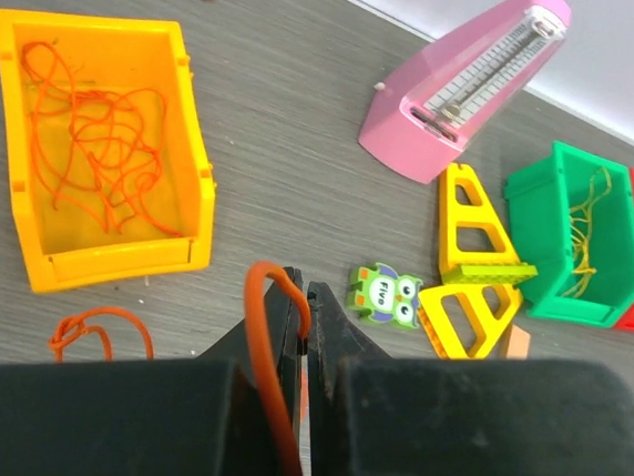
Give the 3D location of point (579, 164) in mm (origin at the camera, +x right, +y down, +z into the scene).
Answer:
(289, -81, 526)

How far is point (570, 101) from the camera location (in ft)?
2.248

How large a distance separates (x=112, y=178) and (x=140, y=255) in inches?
3.30

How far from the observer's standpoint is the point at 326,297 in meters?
0.122

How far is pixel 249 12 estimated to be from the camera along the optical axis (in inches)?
19.01

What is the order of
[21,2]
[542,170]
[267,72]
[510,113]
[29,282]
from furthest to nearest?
[510,113] > [542,170] > [267,72] > [21,2] > [29,282]

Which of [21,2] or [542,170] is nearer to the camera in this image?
[21,2]

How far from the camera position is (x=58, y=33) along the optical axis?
1.059 feet

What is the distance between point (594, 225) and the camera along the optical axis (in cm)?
56.0

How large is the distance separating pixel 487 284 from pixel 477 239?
0.181ft

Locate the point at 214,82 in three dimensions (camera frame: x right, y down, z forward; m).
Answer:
(-0.096, -0.145, 0.444)

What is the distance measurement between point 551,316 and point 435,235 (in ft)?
0.480

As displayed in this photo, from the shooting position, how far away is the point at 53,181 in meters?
0.360

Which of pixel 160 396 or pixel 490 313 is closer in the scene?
pixel 160 396

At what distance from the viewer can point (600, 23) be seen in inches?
21.92

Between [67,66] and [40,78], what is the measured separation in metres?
0.022

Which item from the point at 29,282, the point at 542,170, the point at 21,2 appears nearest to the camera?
the point at 29,282

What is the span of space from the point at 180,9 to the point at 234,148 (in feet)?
0.483

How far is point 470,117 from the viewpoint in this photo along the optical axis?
1.442 ft

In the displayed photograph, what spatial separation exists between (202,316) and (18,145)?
17.7 centimetres

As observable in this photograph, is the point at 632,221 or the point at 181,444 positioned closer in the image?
the point at 181,444

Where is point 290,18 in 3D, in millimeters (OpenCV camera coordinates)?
(-28, -233, 503)

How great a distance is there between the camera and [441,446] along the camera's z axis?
31 mm
